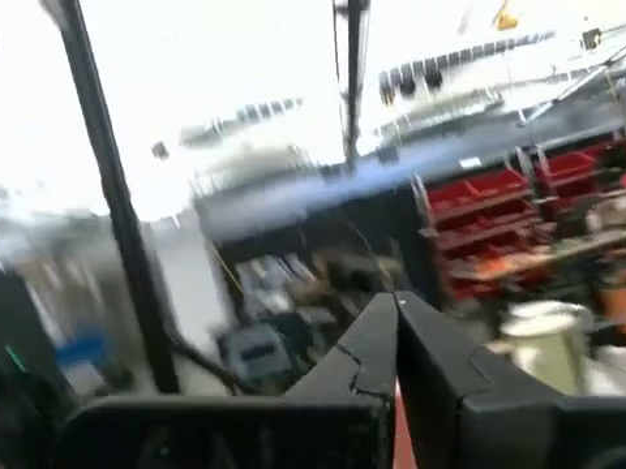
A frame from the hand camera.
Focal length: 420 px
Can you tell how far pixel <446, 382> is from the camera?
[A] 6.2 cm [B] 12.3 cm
A

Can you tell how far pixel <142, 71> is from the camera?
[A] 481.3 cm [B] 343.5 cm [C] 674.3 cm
B

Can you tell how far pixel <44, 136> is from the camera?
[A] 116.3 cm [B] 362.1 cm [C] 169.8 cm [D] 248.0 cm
B

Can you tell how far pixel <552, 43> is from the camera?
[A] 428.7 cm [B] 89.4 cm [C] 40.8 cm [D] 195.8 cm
A

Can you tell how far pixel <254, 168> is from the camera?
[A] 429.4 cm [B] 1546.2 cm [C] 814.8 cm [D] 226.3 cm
A

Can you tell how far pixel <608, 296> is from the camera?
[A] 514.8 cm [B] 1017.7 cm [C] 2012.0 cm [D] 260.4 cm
D

